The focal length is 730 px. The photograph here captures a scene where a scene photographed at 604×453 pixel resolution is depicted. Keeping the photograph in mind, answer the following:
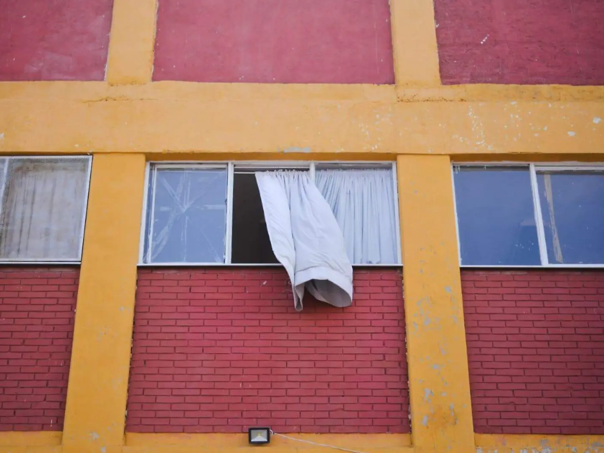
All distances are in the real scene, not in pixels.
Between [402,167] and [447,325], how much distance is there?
187cm

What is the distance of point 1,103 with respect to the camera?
28.1ft

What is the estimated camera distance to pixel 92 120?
27.9ft

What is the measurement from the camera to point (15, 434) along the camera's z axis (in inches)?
289

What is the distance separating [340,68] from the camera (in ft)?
29.1

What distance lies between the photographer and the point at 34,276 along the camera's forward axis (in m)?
7.94

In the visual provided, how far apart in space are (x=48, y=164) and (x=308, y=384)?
154 inches

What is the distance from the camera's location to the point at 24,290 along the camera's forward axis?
787cm

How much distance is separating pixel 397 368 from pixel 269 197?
236 cm

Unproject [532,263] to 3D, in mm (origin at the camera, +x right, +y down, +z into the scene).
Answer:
(2540, 404, 8119)

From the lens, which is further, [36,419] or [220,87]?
[220,87]

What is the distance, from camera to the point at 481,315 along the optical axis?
784 centimetres

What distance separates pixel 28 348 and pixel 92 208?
163cm

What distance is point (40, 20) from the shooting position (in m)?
9.11

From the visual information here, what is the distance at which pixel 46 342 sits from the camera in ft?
25.1

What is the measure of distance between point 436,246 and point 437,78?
2.13 meters

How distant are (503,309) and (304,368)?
7.29 feet

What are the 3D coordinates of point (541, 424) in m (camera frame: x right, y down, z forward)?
(2.41, 2.00, 7.45)

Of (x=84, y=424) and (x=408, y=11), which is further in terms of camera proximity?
(x=408, y=11)

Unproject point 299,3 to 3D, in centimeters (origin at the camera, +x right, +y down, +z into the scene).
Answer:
(-4, -280, 922)
